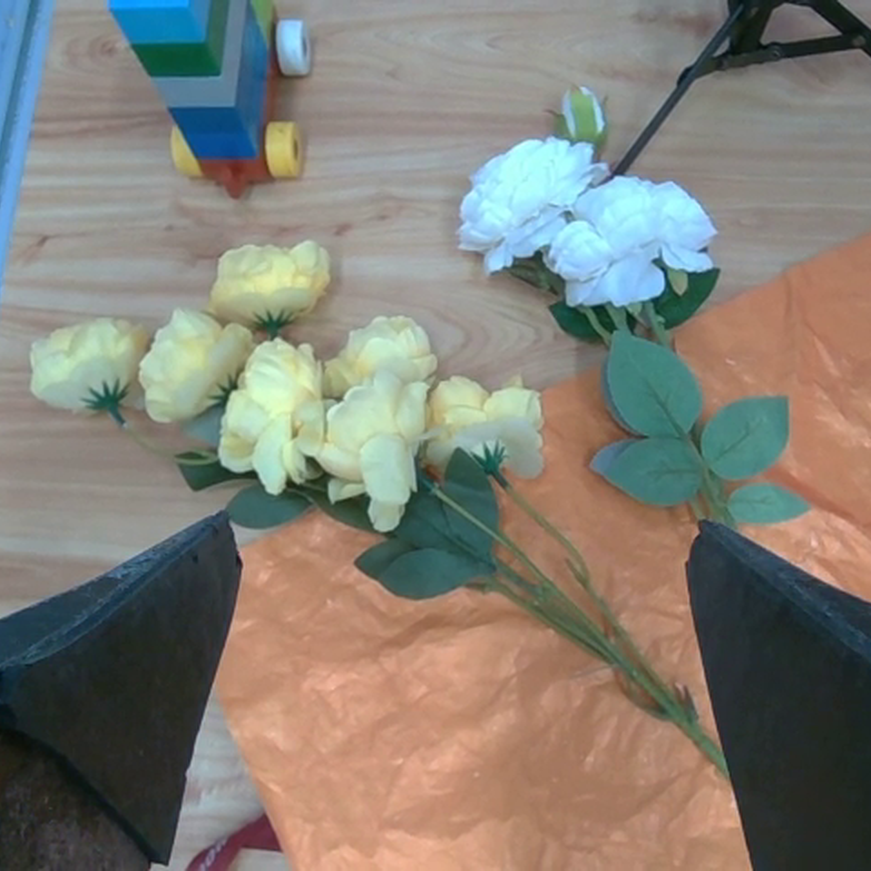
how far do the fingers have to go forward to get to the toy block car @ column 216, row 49 25cm.
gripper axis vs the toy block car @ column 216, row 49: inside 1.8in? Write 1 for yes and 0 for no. 0
